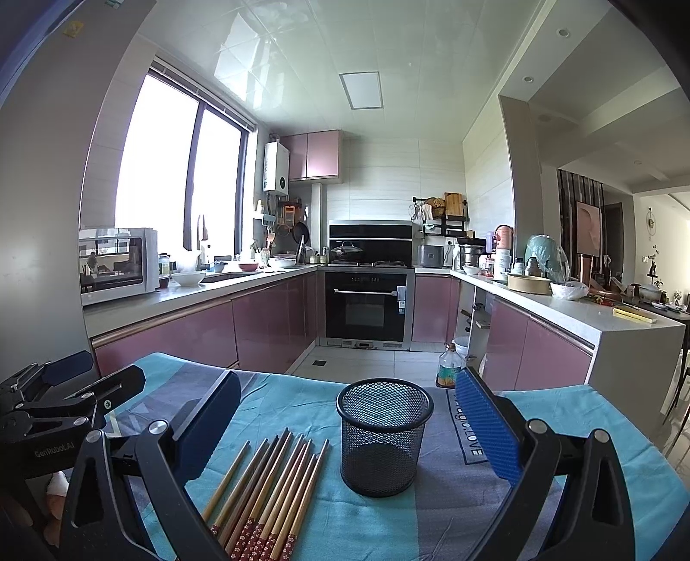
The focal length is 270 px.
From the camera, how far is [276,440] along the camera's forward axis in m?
0.275

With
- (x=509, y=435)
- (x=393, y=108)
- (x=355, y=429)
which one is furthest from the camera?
(x=393, y=108)

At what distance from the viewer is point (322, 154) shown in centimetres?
254.1

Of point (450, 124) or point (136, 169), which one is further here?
point (450, 124)

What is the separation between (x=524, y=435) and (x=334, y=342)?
8.350ft

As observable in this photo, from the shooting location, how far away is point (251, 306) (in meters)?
1.310

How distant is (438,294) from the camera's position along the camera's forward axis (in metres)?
2.284

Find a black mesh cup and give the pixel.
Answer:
(384, 436)

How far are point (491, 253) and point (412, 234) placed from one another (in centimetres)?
105.2

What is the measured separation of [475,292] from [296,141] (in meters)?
2.413

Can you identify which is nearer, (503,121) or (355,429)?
(355,429)

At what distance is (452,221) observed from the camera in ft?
8.657

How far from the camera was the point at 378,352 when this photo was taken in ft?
7.968

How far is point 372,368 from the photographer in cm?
210.2

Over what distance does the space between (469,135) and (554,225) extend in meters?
1.623

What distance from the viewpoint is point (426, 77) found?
54.17 inches

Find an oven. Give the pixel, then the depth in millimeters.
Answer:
(366, 305), 2445 millimeters

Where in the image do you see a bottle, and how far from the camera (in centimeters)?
(448,366), 166.9 centimeters

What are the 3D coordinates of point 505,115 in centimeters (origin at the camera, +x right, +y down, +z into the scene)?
(114.4, -133.1, 131.8)

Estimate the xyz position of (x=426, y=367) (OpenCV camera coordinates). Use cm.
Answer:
(65.4, 57.1, 208.3)
